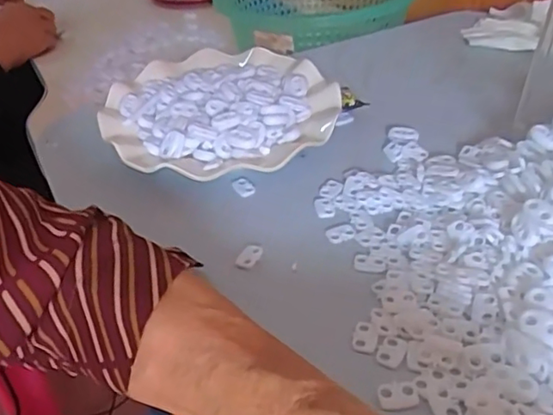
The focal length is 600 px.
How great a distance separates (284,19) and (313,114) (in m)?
0.249

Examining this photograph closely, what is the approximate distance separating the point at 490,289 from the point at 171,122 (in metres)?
0.254

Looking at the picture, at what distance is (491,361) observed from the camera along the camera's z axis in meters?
0.288

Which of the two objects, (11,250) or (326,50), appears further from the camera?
(326,50)

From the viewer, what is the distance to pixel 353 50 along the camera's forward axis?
62.8 centimetres

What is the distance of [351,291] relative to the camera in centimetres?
33.7

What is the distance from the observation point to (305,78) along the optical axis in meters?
0.504

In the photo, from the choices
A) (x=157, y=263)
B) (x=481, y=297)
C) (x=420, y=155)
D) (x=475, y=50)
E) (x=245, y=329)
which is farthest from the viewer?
(x=475, y=50)

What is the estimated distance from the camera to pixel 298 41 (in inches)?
26.83

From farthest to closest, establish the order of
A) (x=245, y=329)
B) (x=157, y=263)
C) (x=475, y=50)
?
(x=475, y=50) → (x=157, y=263) → (x=245, y=329)

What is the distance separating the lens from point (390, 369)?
11.65 inches

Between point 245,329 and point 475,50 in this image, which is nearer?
point 245,329

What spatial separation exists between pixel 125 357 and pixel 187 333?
0.033 m

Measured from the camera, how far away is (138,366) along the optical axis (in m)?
0.255

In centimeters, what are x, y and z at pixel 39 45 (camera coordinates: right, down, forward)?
(-34.4, -23.5, 85.2)

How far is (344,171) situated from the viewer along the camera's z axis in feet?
1.399

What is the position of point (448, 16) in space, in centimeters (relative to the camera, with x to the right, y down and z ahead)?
(18.1, -20.2, 64.0)

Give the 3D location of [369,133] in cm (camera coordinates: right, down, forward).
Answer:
(7.2, -5.8, 47.3)

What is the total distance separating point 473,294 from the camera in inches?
12.60

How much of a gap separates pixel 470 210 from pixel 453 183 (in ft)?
0.085

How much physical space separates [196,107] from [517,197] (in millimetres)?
236

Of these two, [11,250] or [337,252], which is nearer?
[11,250]

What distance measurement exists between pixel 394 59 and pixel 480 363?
0.405m
